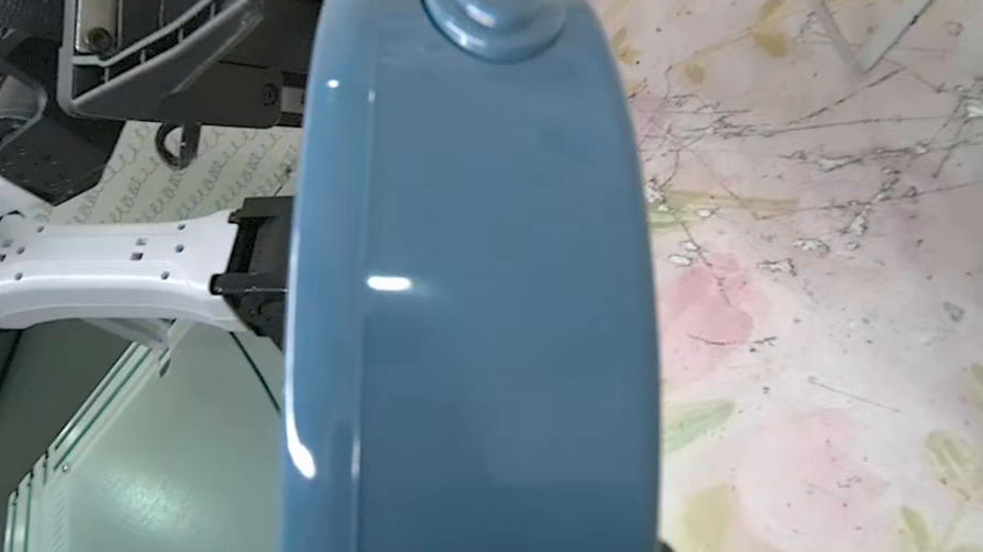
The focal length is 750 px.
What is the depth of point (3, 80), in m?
0.339
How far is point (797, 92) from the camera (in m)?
0.432
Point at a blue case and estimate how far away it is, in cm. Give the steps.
Pixel: (470, 417)
Edge pixels: (286, 386), (658, 399)
Apparent size = sqrt((658 - 286)**2 + (399 - 386)**2) = 372 px
Actual size ~ 4.0 cm
Depth = focal length * actual size / apparent size = 750 * 4.0 / 372 = 8.1 cm
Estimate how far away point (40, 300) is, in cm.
47.5
